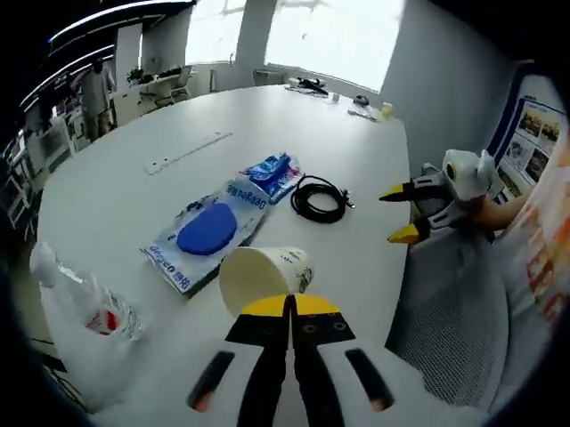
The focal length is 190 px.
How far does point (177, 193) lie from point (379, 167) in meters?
0.573

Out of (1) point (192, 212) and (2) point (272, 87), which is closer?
(1) point (192, 212)

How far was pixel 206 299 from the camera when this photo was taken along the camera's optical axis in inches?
8.30

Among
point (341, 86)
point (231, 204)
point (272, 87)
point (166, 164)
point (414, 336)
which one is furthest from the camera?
point (341, 86)

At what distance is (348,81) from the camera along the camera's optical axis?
1.873 metres

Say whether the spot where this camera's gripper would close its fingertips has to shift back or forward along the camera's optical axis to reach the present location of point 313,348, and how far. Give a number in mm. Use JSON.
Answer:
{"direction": "back", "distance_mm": 65}

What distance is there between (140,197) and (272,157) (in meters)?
0.328

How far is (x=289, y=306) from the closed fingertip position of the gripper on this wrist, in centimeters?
2.7

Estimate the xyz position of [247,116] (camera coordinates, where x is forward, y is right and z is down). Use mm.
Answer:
(671, -175, -382)

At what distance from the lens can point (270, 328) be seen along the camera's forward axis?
7.4 cm

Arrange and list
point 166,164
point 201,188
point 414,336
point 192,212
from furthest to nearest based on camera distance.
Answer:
point 166,164
point 201,188
point 192,212
point 414,336

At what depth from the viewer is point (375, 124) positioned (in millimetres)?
997

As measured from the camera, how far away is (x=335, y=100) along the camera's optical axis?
1.253 metres

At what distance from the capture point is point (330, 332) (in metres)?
0.069

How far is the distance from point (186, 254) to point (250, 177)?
0.591 feet

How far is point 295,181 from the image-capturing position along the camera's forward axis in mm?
402

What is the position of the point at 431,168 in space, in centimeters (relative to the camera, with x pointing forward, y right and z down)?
(113.7, 110.1, -33.3)

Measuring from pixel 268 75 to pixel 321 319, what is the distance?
256.8cm

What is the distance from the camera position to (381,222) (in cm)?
36.6

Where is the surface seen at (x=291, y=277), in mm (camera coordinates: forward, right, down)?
(123, 1, 45)

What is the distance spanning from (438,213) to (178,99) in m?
3.249

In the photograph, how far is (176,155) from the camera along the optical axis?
0.417m

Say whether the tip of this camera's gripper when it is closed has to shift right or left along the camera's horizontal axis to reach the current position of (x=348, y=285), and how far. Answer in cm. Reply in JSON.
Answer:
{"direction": "right", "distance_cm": 9.0}

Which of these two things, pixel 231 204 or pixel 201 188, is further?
pixel 201 188

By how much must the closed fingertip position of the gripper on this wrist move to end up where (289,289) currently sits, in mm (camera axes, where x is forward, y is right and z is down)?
(-11, 1, 0)

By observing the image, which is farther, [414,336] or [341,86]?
[341,86]

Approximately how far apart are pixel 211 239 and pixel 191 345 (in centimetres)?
15.8
